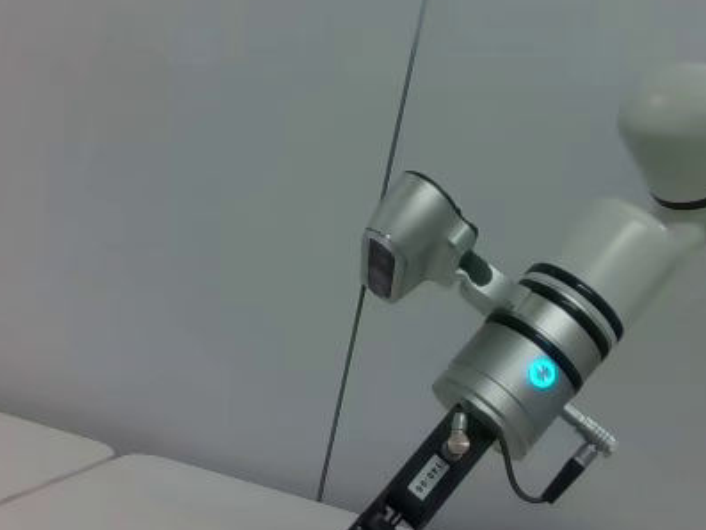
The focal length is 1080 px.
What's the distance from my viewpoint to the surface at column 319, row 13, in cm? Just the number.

88.7

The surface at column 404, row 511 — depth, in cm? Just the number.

53.6

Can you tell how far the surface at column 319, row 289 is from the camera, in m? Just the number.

0.897

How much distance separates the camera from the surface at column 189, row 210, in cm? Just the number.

91.6

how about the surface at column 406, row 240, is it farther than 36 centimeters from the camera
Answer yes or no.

yes

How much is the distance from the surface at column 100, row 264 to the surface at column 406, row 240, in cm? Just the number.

43.0

